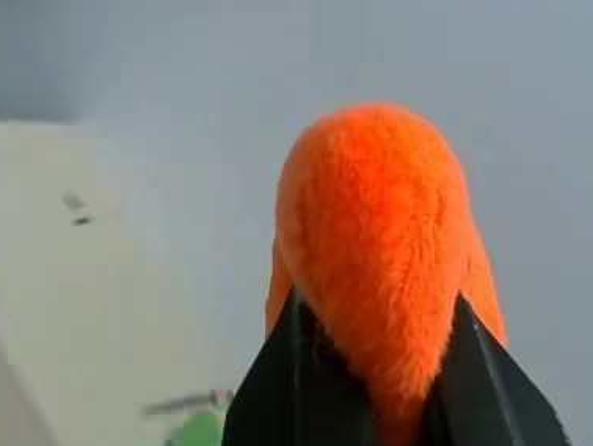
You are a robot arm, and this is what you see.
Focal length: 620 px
**How far would I have to move to get from the surface at (389,311) to the surface at (306,160) in a straight line? Roughly is fine.**
about 22 mm

**Estimate the camera's range to the surface at (308,258). Roughly is fine.**
about 71 mm

**distance the toy at (378,255) and the surface at (308,258)
Roughly is fine.**
about 9 mm

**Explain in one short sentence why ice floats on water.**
Ice floats because it is less dense than liquid water.

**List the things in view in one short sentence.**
A fuzzy plush object held between dark gripper fingers, part of a green object, and a pale surface beside a grey one are in view.

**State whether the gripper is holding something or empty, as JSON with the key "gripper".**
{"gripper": "holding something"}

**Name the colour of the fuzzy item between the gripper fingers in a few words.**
Bright orange

